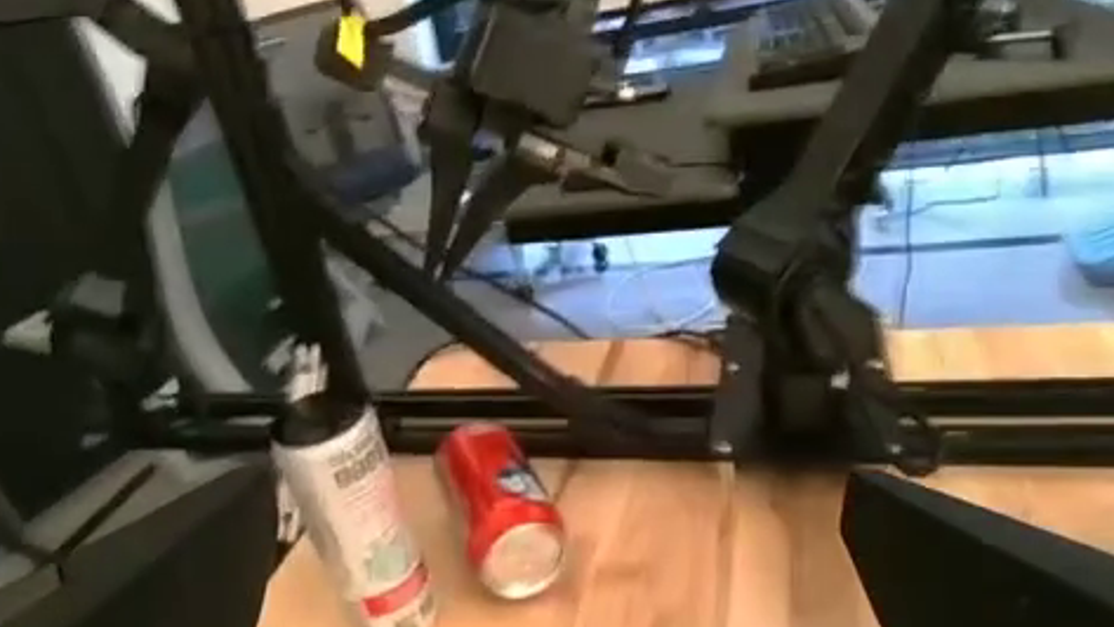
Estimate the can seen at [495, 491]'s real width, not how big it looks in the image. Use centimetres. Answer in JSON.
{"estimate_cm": 5.5}

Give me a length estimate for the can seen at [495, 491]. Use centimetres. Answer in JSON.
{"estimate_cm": 12.1}

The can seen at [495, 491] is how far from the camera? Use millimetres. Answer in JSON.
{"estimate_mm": 471}

